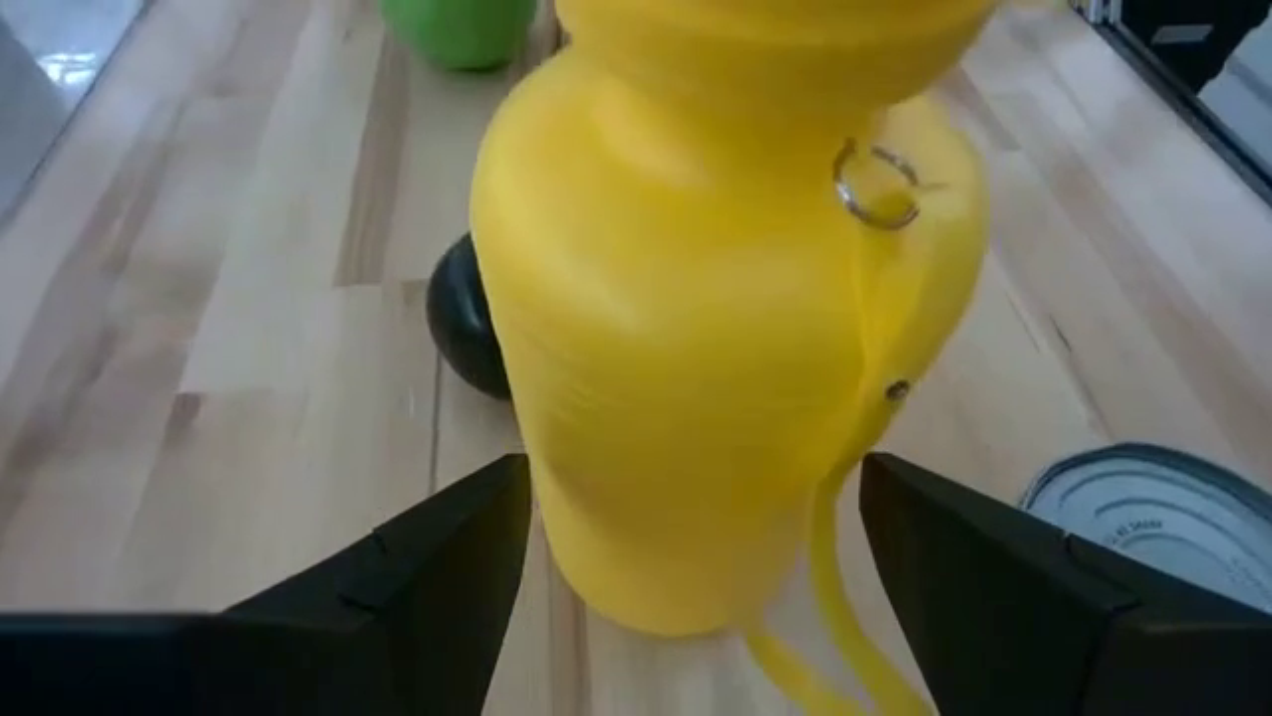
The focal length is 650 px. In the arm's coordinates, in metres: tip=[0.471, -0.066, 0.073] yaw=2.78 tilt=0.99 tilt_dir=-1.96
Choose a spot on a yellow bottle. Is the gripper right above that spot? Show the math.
Yellow bottle: pixel (730, 195)
Spot straight below the gripper: (701, 476)
Gap right in the picture ≈ -0.001 m
Gap up in the picture ≈ 0.015 m
Picture right, in the arm's axes = (cos(yaw), sin(yaw)) = (cos(2.78), sin(2.78)) = (-0.935, 0.354)
Picture up, in the arm's axes = (-sin(yaw), cos(yaw)) = (-0.354, -0.935)
Move = gap right * picture right + gap up * picture up = -0.001 * (-0.935, 0.354) + 0.015 * (-0.354, -0.935) = (-0.004, -0.014) m
Target = tip + move = (0.471, -0.066) + (-0.004, -0.014) = (0.467, -0.080) m
Distance to move = sqrt((-0.004)^2 + (-0.014)^2) = 0.015 m
Lined up (within 0.02 m)? 0.015 < 0.02, so yes
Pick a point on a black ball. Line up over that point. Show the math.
Black ball: pixel (462, 327)
Spot straight below the gripper: (701, 476)
Gap right in the picture ≈ -0.061 m
Gap up in the picture ≈ 0.070 m
Picture right, in the arm's axes = (cos(yaw), sin(yaw)) = (cos(2.78), sin(2.78)) = (-0.935, 0.354)
Picture up, in the arm's axes = (-sin(yaw), cos(yaw)) = (-0.354, -0.935)
Move = gap right * picture right + gap up * picture up = -0.061 * (-0.935, 0.354) + 0.070 * (-0.354, -0.935) = (0.032, -0.087) m
Target = tip + move = (0.471, -0.066) + (0.032, -0.087) = (0.503, -0.153) m
Distance to move = sqrt(0.032^2 + (-0.087)^2) = 0.093 m
Lined up already (within 0.02 m)? 0.093 >= 0.02, so no
